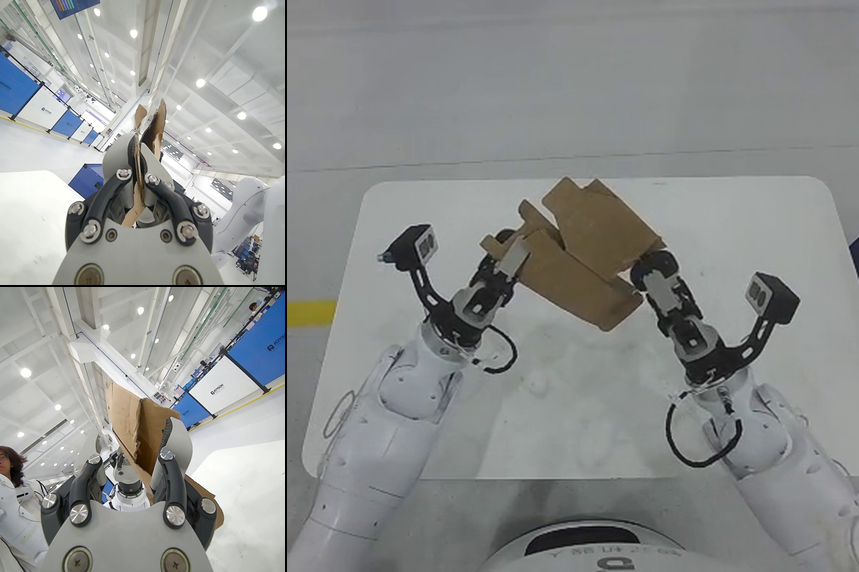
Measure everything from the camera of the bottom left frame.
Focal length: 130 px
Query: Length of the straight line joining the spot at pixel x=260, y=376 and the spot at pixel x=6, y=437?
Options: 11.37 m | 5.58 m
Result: 5.58 m
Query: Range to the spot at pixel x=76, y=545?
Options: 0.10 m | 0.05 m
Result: 0.05 m
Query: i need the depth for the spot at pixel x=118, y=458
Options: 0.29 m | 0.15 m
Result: 0.29 m
